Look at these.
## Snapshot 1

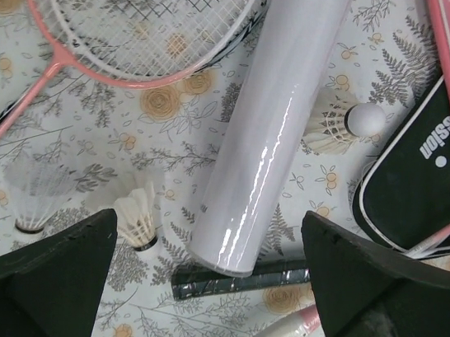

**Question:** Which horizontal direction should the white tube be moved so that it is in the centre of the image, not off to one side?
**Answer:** left

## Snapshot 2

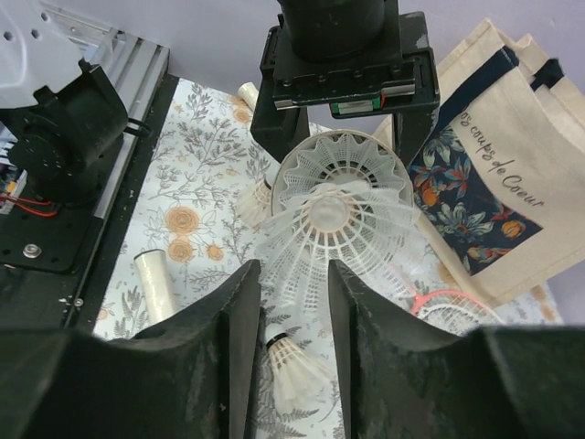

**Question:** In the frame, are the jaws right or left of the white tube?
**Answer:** right

